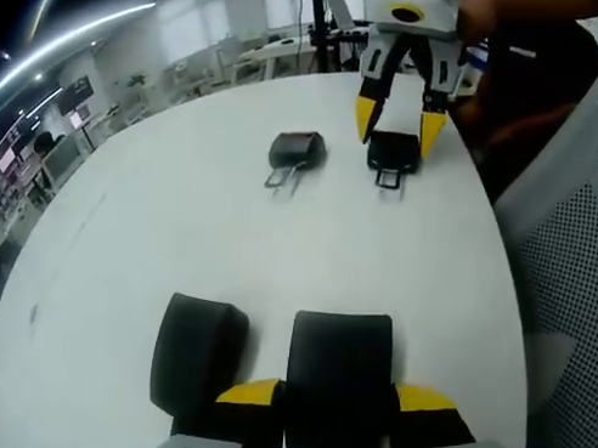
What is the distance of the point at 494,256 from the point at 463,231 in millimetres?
32

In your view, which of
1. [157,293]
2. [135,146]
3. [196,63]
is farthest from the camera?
[196,63]

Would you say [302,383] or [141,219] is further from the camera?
[141,219]

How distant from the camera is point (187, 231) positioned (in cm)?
23.3

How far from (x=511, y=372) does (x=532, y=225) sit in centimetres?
12.5

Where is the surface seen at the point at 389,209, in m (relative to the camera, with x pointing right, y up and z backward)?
(0.073, 0.013, -0.201)

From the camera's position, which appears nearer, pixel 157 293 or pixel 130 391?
pixel 130 391

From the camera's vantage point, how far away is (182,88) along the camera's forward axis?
2712 millimetres

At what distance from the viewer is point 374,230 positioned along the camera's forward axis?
0.621 ft

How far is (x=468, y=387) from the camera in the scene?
0.324 feet

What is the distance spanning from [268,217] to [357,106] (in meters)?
0.14

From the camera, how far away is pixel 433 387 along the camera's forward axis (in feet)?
0.34

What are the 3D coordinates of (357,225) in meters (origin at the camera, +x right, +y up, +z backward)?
(0.045, -0.001, -0.196)

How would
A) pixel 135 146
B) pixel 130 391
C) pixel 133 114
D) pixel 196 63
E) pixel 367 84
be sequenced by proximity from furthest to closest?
pixel 196 63 > pixel 133 114 > pixel 135 146 > pixel 367 84 > pixel 130 391

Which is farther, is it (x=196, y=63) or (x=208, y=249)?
(x=196, y=63)

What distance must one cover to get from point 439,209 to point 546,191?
9.9cm

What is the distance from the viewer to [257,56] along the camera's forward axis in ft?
5.78

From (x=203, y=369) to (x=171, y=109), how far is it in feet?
2.36

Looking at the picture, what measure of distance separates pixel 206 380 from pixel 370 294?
4.41 inches

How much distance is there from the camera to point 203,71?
300.8cm

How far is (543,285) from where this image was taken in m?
0.13

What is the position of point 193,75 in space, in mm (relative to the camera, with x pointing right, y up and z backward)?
(-1526, 2111, -2992)

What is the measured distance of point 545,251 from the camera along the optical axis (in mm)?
133
